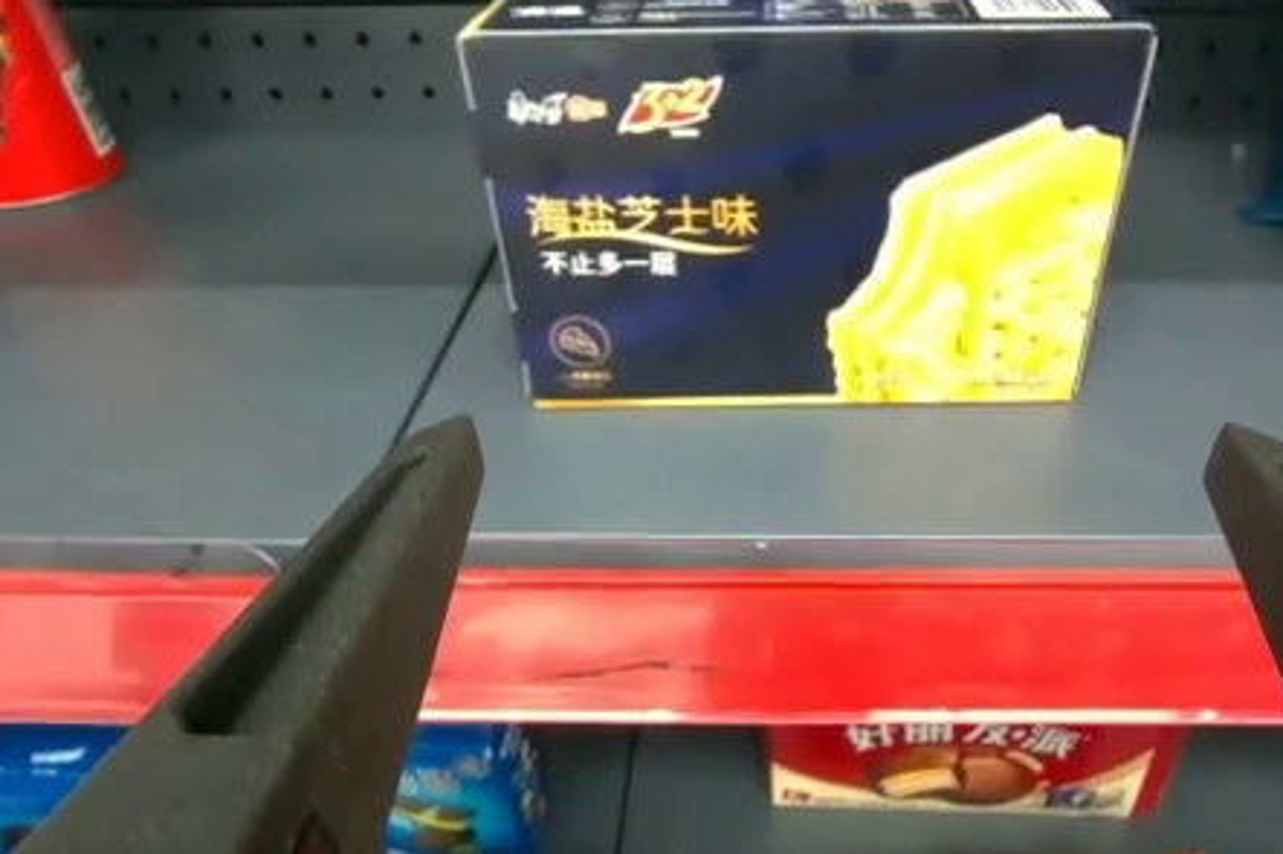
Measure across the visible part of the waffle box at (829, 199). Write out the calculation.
Real size ≈ 20.5 cm
Endpoints: (489, 203), (1120, 196)
Size in pixels = √((1120 − 489)² + (203 − 196)²) = 631 px
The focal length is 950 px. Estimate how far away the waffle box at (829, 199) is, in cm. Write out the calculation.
Distance = focal length × real size ÷ size in pixels = 950 × 20.5 ÷ 631 = 30.9 cm
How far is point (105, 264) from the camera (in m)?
0.424
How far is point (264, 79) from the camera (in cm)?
55.2
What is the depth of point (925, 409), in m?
0.345
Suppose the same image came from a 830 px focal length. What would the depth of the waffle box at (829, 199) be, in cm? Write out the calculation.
Distance = focal length × real size ÷ size in pixels = 830 × 20.5 ÷ 631 = 27.0 cm
